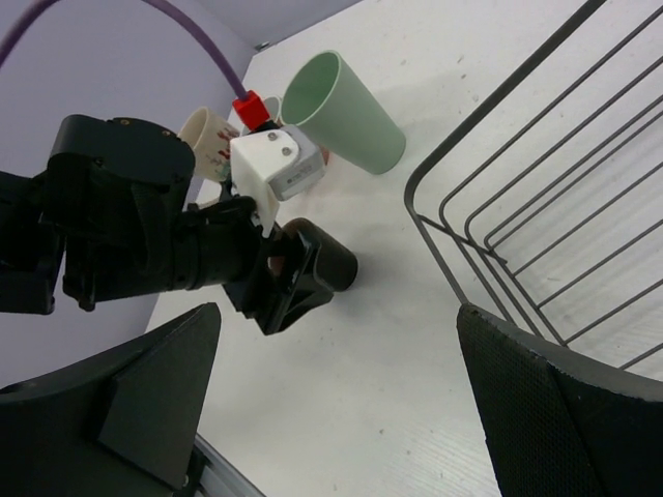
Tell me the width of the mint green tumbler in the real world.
Roughly 6.9cm
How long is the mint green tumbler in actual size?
Roughly 14.0cm
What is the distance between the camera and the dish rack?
Roughly 32.2cm
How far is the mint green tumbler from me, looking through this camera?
Roughly 37.2cm
